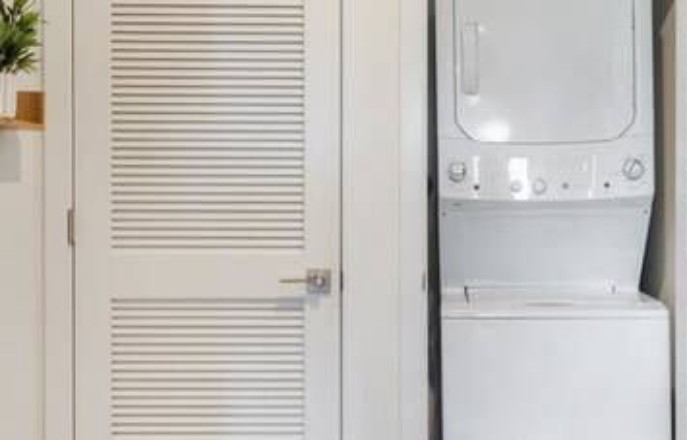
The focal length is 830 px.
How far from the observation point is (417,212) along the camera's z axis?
7.70ft

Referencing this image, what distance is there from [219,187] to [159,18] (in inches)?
19.9

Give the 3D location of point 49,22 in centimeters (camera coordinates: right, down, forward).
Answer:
(-83, -55, 235)

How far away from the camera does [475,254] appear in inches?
110

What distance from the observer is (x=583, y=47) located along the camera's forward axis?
2617 mm

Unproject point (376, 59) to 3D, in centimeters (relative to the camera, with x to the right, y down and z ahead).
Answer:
(9, -46, 235)

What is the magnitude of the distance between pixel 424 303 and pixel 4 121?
1.20 metres

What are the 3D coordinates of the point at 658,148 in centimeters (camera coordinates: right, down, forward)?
(106, -24, 274)

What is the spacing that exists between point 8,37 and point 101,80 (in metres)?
0.55

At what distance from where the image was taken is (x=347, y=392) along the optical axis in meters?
2.35

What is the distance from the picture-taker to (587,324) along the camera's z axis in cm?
244

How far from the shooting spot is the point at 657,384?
2430mm

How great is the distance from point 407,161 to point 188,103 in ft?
2.11

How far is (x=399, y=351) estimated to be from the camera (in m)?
2.35

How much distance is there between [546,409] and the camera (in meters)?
2.44

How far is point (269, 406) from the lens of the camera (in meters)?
2.38

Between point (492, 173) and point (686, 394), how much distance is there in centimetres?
86

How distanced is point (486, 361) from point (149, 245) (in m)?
1.04
